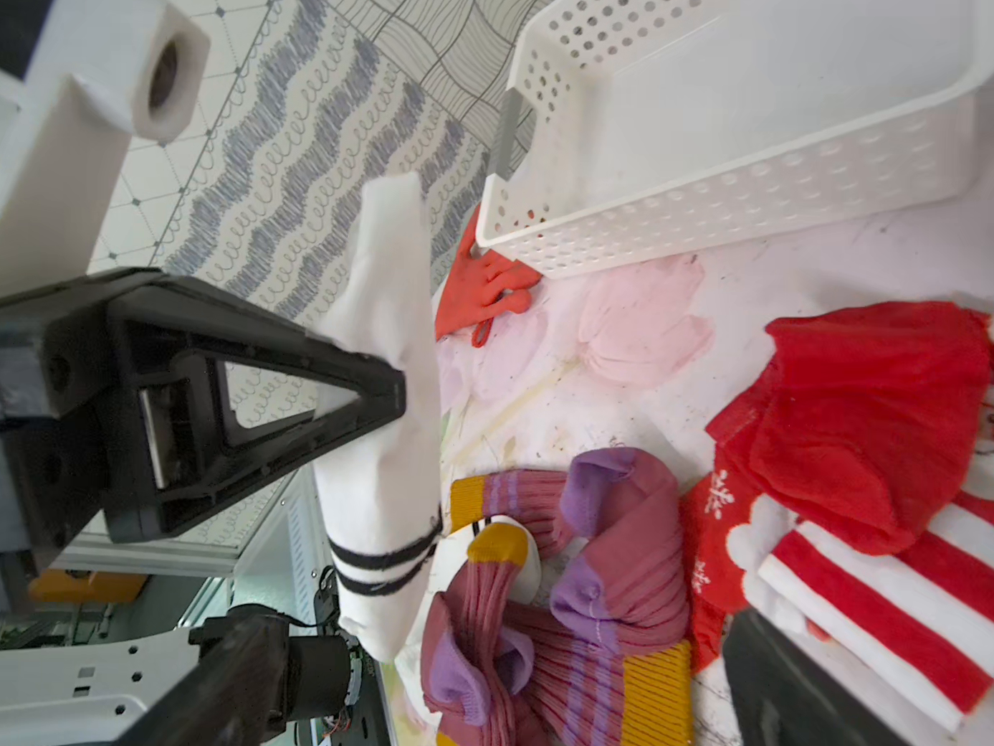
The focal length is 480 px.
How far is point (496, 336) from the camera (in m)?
0.465
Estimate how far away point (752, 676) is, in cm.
8.6
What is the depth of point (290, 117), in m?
0.454
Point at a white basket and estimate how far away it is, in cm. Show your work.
Position in the image: (750, 89)
Endpoints: (504, 112), (972, 112)
Size in pixels = 972 − 504 = 468 px
Actual size ≈ 30.4 cm
Depth = focal length × actual size ÷ size in pixels = 480 × 30.4 ÷ 468 = 31.2 cm
